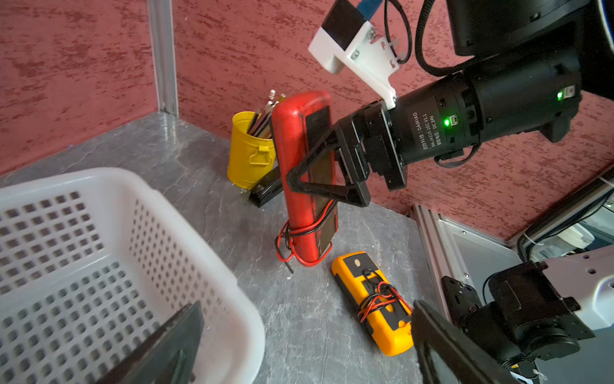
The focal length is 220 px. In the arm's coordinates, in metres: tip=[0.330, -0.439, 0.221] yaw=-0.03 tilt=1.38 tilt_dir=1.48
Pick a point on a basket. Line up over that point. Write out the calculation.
Basket: pixel (105, 260)
Spot straight below the gripper: below the image
Gap right in the image ~ -0.201 m
Gap up in the image ~ 0.118 m
Image right, in the arm's axes = (cos(yaw), sin(yaw)) = (cos(-0.03), sin(-0.03)) = (1.000, -0.030)
Image up, in the arm's axes = (-sin(yaw), cos(yaw)) = (0.030, 1.000)
Move = gap right * image right + gap up * image up = -0.201 * (1.000, -0.030) + 0.118 * (0.030, 1.000) = (-0.197, 0.124) m
New position = tip + move = (0.330, -0.439) + (-0.197, 0.124) = (0.133, -0.315) m
Distance to move = sqrt((-0.197)**2 + 0.124**2) = 0.233 m
Lined up before the move (within 0.02 m)? 0.233 >= 0.02, so no
